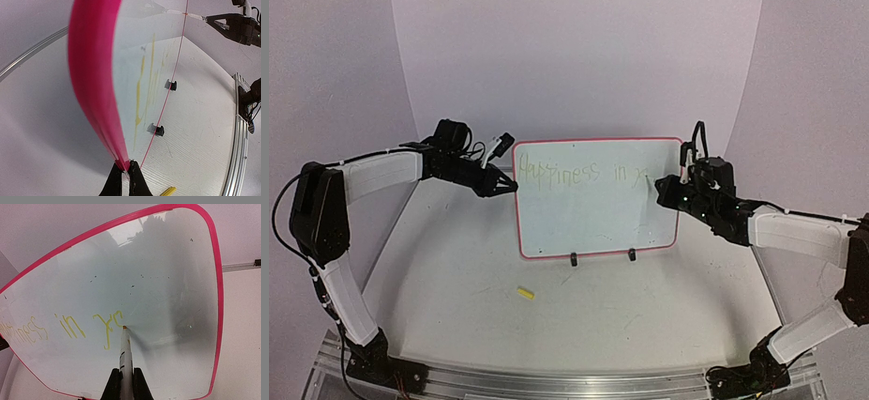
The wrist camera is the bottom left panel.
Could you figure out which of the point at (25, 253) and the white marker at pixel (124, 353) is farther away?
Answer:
the point at (25, 253)
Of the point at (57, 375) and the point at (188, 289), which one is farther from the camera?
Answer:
the point at (57, 375)
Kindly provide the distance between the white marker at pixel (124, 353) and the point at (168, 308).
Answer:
roughly 55 mm
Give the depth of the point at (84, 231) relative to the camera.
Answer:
roughly 427 mm
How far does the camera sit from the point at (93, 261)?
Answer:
roughly 117 mm
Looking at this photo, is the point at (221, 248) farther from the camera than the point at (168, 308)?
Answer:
yep
